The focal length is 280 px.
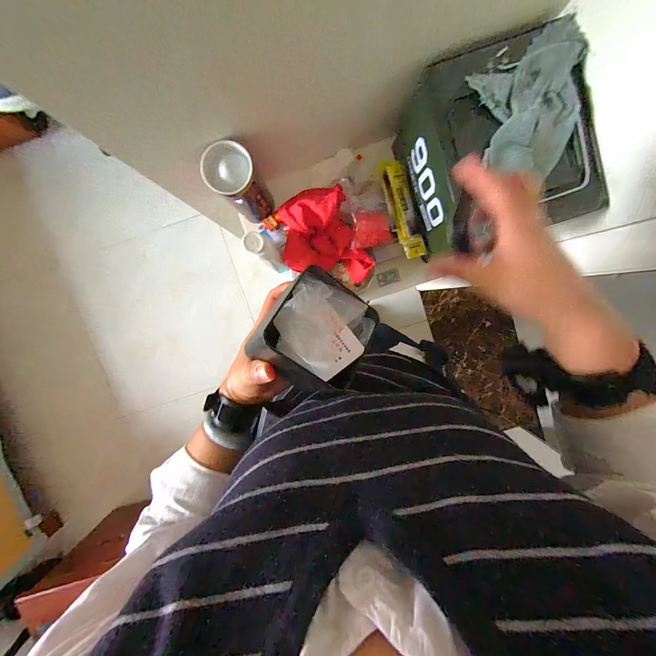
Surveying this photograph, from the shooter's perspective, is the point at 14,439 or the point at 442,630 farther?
the point at 14,439

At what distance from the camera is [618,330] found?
0.688ft

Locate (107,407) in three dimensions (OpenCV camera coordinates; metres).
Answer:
(-1.232, 0.443, 1.563)

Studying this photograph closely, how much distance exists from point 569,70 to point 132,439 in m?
2.25

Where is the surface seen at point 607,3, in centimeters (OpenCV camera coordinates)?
(31.4, -36.3, 31.4)

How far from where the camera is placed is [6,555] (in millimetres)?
1180

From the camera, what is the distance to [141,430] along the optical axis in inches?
68.65

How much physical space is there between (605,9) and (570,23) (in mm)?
30

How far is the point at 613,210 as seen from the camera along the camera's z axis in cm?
35.2

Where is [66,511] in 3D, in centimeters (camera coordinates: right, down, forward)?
(-131.8, 92.5, 141.0)

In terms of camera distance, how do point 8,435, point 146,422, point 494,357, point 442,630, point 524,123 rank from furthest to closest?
point 146,422 → point 8,435 → point 524,123 → point 494,357 → point 442,630

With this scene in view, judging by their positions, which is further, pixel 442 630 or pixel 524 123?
pixel 524 123

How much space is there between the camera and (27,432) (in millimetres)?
1314

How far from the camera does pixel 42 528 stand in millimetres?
1305

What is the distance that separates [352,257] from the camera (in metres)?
0.48

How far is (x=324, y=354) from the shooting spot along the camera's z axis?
0.20 m

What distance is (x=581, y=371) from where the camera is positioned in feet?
0.76

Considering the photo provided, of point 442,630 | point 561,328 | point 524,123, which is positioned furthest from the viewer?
point 524,123

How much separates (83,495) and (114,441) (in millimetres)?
276

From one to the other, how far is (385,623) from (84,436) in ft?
6.49

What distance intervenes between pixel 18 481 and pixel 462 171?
2.01m

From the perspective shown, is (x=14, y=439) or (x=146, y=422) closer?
(x=14, y=439)

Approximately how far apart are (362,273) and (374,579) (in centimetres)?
40.7
